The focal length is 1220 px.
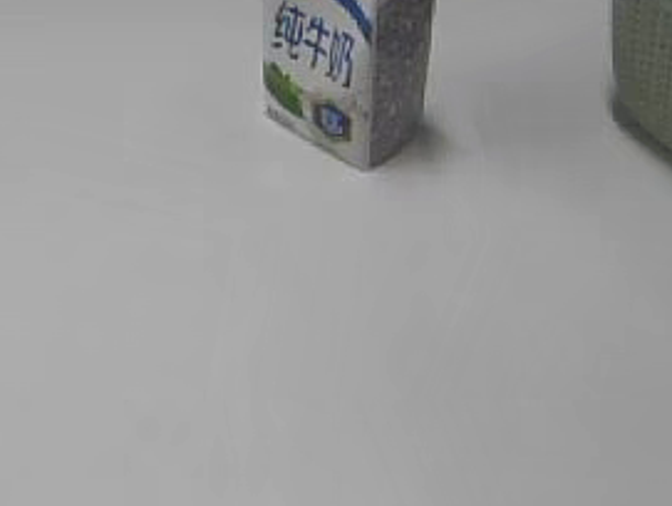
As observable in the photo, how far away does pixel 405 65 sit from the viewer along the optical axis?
0.503 m

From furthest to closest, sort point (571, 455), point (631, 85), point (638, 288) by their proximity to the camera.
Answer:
1. point (631, 85)
2. point (638, 288)
3. point (571, 455)

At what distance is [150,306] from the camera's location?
46.1 cm

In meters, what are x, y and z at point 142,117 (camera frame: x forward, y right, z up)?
(0.548, -0.087, 0.061)

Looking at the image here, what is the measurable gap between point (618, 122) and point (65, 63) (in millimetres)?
254

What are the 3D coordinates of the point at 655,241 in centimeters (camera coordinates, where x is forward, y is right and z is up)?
(48.9, 12.2, 0.4)

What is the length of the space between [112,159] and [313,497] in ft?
0.649

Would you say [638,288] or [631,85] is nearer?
[638,288]

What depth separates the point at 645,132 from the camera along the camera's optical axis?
53.9cm

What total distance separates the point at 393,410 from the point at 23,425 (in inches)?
5.09

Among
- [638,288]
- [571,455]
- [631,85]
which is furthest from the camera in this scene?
[631,85]

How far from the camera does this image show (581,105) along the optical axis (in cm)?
55.4

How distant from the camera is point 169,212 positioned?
50.1 centimetres

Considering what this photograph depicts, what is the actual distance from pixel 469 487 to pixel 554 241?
126mm

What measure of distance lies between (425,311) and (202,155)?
0.430ft

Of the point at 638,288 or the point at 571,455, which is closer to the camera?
the point at 571,455

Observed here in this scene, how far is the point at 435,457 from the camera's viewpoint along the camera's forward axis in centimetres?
40.9

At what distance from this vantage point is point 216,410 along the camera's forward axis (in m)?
0.424

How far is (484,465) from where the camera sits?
407mm

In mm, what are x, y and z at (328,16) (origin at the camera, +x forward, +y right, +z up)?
(486, -3, 92)

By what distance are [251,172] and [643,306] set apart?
0.549 feet

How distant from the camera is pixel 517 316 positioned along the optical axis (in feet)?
1.503

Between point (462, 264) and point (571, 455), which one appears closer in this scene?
point (571, 455)
